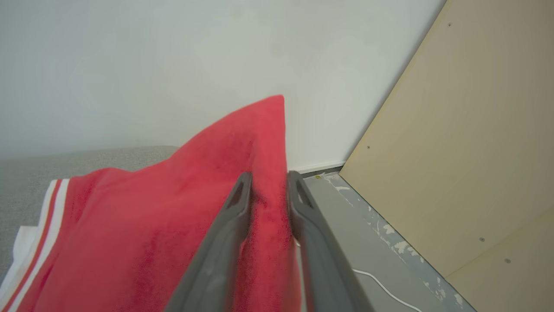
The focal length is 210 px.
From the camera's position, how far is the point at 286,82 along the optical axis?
0.55 meters

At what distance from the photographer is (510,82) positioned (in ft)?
1.50

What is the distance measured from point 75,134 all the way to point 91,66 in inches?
5.63

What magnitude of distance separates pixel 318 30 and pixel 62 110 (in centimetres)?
55.3

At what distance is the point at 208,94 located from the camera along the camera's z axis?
47.9cm

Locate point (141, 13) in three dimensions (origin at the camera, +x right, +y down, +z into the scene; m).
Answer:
(-0.227, -0.265, 0.343)

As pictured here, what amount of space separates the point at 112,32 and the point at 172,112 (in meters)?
0.17

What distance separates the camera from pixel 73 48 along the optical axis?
0.33m

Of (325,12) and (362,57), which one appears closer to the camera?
(325,12)

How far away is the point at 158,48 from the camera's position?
1.271 ft

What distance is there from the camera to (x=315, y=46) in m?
0.52

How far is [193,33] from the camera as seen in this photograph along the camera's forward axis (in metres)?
0.40

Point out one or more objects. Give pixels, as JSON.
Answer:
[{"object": "floor", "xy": [346, 216]}]

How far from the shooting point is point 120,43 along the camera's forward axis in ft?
1.18

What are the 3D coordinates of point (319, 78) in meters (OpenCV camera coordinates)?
(0.116, -0.256, 0.580)

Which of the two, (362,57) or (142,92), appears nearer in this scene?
(142,92)

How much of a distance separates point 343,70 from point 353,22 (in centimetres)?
11.7
